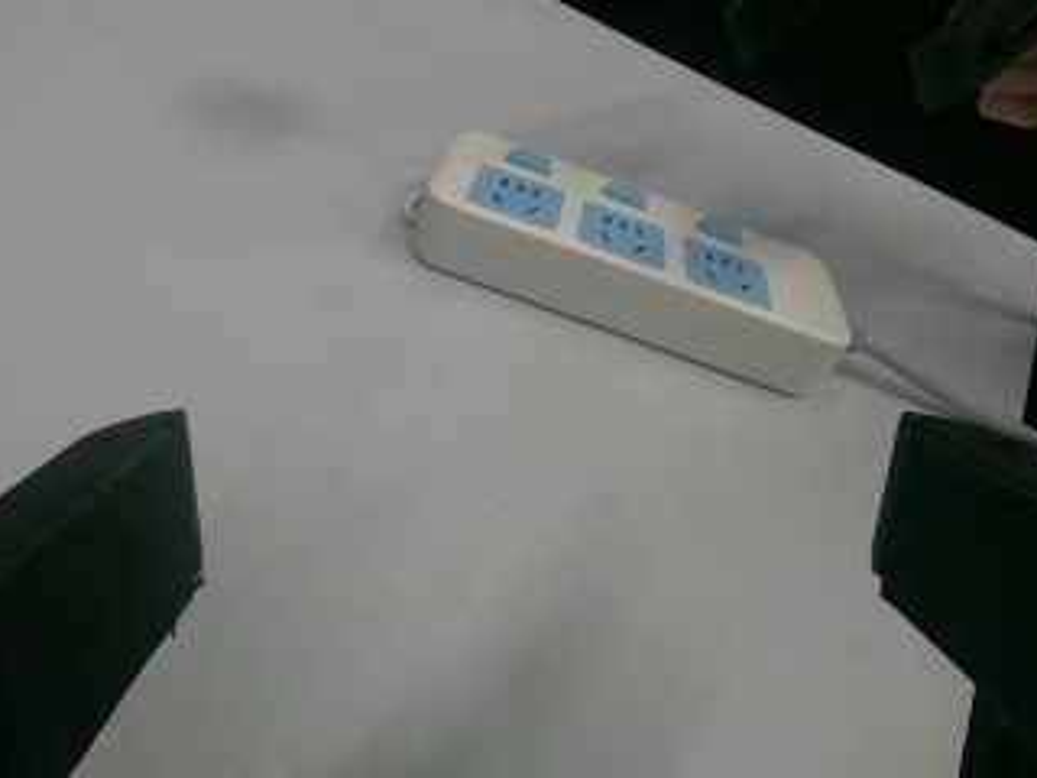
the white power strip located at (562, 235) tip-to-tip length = 6.4 inches
